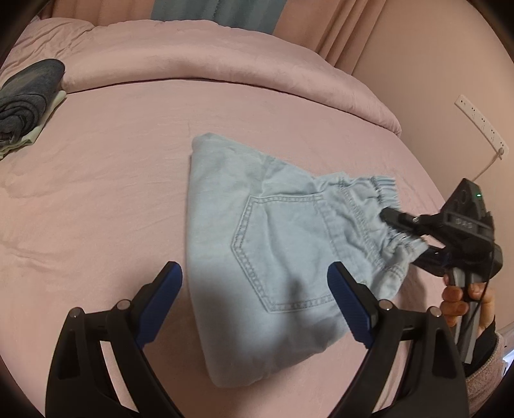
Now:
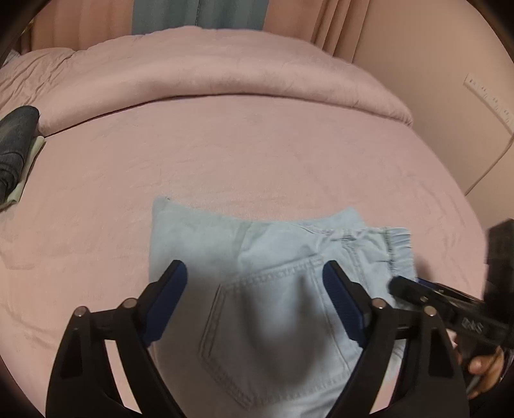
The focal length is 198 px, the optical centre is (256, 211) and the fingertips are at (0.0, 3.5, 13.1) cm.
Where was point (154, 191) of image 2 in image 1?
[186, 140]
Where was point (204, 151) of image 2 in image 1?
[227, 120]
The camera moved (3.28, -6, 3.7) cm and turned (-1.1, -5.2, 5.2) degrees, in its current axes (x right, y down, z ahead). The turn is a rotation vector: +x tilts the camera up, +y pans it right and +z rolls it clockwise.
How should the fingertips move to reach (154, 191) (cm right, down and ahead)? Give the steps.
Match in image 1: (186, 140)
Lens distortion: too large to triangulate
Depth by eye ~ 18.3 cm
Right of the camera ~ -10.5 cm
Down from the camera ~ -2.0 cm
From the fingertips = (right, down, depth) - fingertips = (-10.5, -2.0, 18.3) - (0.0, 3.5, 13.1) = (-10.5, -5.5, 5.2) cm
Is that point where the fingertips would close? no
